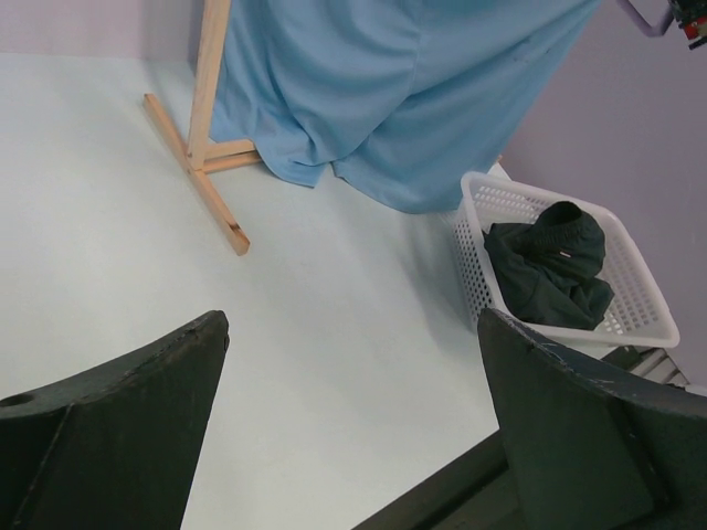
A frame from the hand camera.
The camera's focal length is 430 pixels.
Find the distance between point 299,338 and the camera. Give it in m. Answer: It's about 0.514 m away.
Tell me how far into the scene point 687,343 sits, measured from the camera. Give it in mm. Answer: It's about 752 mm away.
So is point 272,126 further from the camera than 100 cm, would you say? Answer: no
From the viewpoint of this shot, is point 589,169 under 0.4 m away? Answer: no
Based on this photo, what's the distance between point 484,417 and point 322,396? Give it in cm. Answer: It comes to 22.2 cm.
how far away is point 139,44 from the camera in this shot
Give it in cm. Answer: That's 63.4 cm.
